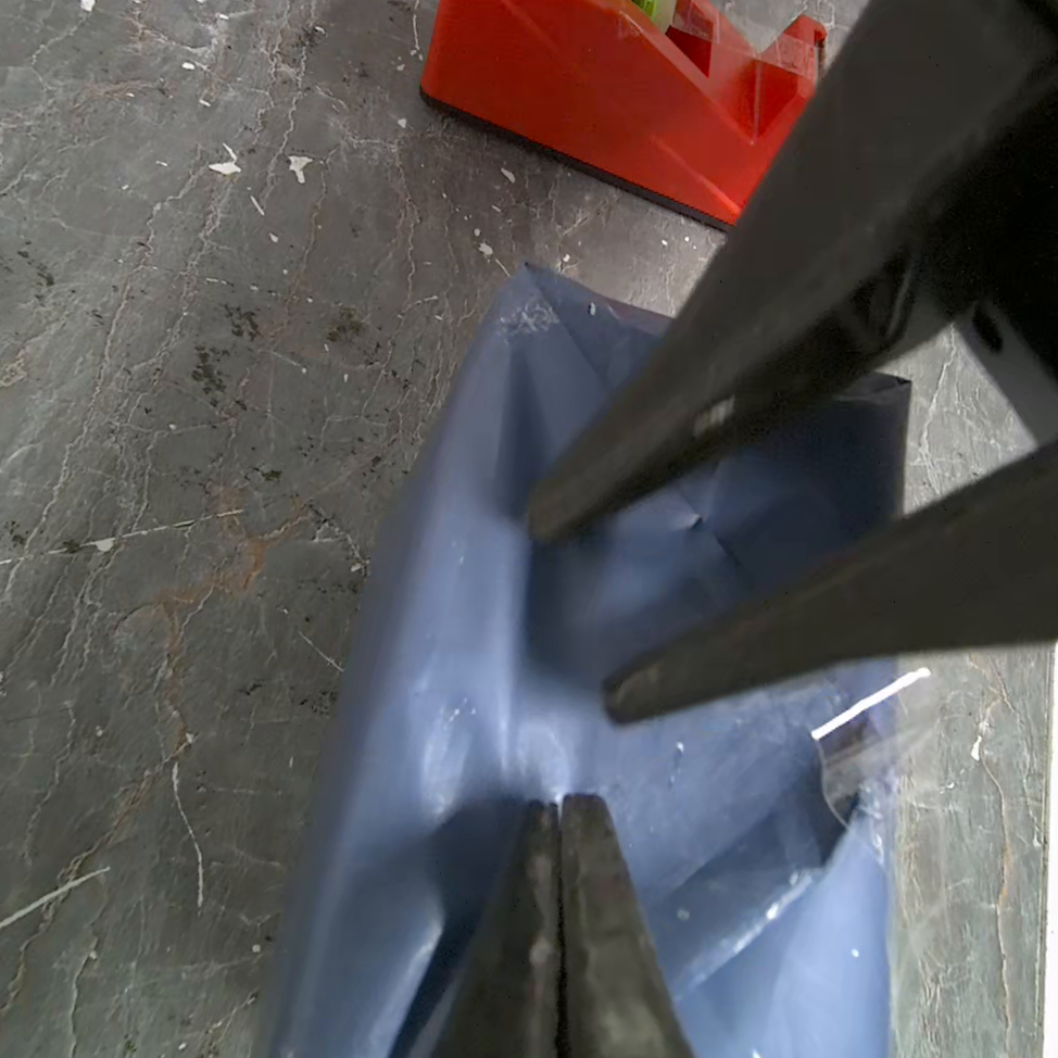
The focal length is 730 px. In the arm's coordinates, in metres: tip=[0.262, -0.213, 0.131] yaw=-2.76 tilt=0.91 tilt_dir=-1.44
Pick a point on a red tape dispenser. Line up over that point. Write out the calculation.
Red tape dispenser: pixel (603, 66)
Spot straight below the gripper: (426, 812)
Gap right in the picture ≈ 0.044 m
Gap up in the picture ≈ 0.232 m
Picture right, in the arm's axes = (cos(yaw), sin(yaw)) = (cos(-2.76), sin(-2.76)) = (-0.928, -0.372)
Picture up, in the arm's axes = (-sin(yaw), cos(yaw)) = (0.372, -0.928)
Move = gap right × picture right + gap up × picture up = 0.044 × (-0.928, -0.372) + 0.232 × (0.372, -0.928) = (0.045, -0.232) m
New position = tip + move = (0.262, -0.213) + (0.045, -0.232) = (0.307, -0.445) m
Distance to move = √(0.045² + (-0.232)²) = 0.236 m
Lined up to begin with (within 0.02 m)? 0.236 ≥ 0.02, so no
